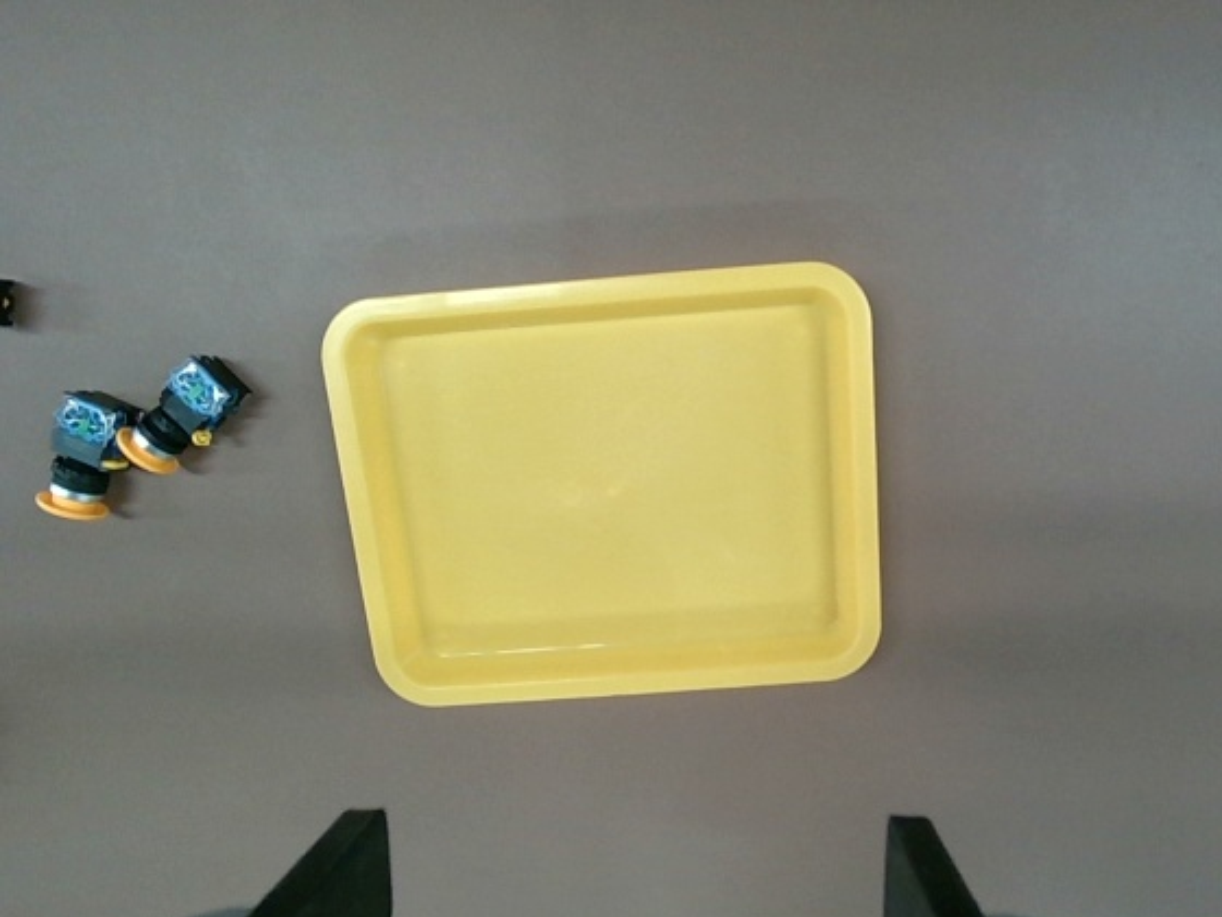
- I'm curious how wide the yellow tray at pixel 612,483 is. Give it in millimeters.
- Around 334 mm across.
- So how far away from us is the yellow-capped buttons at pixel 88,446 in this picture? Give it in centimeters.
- 52.7 cm.
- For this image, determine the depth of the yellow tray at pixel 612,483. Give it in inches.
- That's 21.8 in.
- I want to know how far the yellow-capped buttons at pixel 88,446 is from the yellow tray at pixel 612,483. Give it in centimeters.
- It comes to 33.0 cm.
